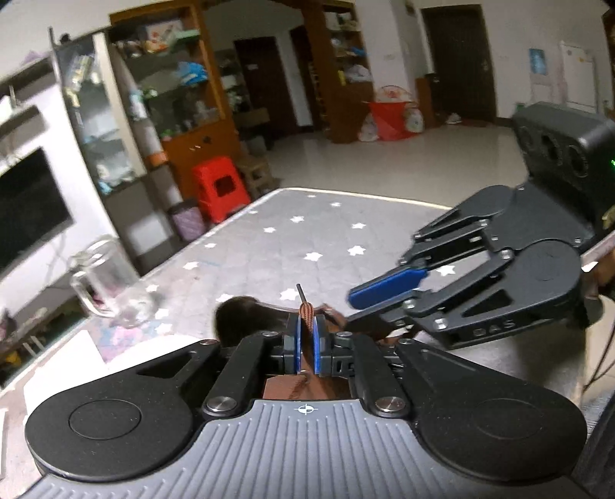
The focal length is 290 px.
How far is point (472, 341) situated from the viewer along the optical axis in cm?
12.8

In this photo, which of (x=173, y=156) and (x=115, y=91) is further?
(x=173, y=156)

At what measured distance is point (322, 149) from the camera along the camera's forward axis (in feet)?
12.118

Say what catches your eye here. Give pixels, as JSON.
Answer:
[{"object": "lace", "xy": [306, 312]}]

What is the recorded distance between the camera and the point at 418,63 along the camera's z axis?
3279 millimetres

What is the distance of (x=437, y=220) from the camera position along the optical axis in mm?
197

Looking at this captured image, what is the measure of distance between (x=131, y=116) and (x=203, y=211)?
0.981 meters

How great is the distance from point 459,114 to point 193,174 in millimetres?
3841

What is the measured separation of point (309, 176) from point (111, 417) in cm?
295.4

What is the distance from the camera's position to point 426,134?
3.455 meters

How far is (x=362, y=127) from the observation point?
144.21 inches

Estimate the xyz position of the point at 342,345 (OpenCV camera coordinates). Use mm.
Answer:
(14, 35, 104)

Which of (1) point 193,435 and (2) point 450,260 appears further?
(2) point 450,260

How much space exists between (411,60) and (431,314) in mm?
4307

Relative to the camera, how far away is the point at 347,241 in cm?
45.8

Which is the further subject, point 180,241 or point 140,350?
point 180,241

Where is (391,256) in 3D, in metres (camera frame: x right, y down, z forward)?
(0.122, 0.006, 0.400)

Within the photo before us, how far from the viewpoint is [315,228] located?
0.516m
